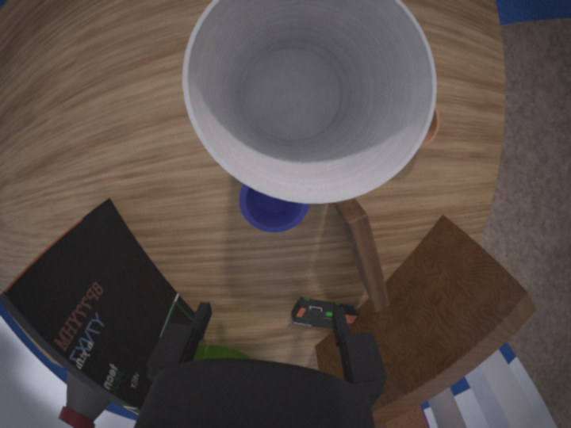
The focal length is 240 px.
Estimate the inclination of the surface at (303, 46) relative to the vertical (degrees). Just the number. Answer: 6
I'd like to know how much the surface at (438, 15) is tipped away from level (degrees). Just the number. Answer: 0
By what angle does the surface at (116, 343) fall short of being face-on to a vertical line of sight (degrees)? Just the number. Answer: 90
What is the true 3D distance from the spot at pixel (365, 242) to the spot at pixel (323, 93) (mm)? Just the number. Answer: 86
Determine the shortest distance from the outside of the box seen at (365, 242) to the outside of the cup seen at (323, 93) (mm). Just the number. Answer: 37
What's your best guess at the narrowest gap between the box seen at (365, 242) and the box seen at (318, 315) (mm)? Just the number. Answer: 33
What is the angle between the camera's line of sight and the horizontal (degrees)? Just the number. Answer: 64
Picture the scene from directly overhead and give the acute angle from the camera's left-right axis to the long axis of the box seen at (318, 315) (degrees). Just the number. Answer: 19
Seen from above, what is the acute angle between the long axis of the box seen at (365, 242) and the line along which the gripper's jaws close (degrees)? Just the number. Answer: 66
